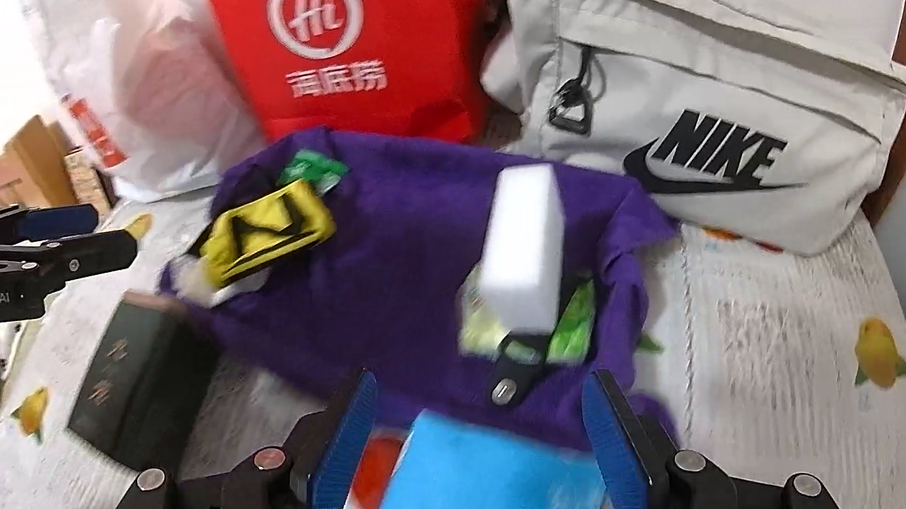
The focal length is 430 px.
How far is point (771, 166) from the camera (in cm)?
23.8
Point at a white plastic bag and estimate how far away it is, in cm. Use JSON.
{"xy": [158, 115], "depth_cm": 30.1}
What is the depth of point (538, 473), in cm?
15.4
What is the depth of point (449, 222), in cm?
32.1
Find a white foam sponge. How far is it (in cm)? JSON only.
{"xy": [522, 251], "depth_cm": 20.1}
